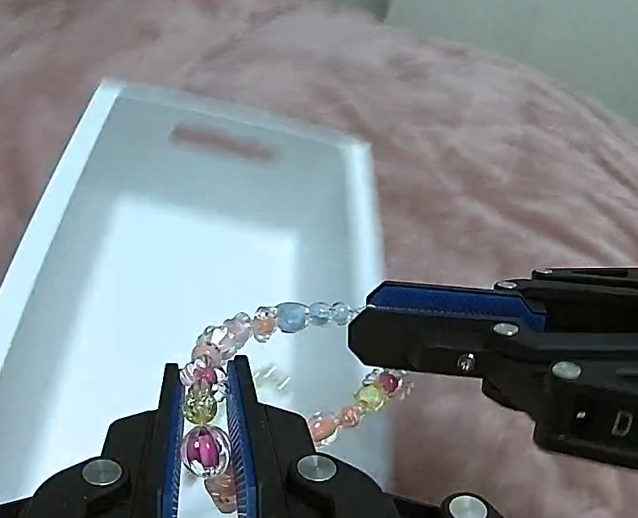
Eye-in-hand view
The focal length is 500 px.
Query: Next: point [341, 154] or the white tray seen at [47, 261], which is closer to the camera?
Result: The white tray seen at [47, 261]
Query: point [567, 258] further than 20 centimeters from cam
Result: Yes
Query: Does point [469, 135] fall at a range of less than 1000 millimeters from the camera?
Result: Yes
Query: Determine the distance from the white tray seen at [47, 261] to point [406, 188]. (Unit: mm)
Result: 344 millimeters
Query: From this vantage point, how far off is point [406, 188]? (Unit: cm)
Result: 47.1 centimeters
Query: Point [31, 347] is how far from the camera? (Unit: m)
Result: 0.206 meters
